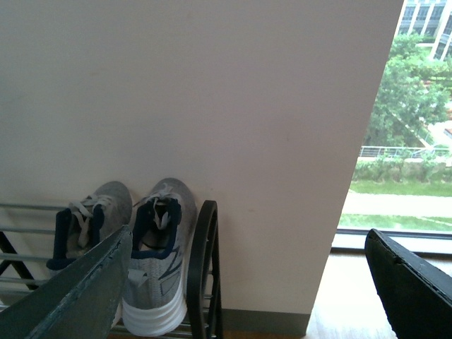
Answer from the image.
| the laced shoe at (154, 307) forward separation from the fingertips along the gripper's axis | 14.4 cm |
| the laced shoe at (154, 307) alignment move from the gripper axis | Left: 9.9 cm, down: 25.4 cm |
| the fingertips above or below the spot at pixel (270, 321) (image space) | Above |
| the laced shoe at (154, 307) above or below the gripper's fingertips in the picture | Below |
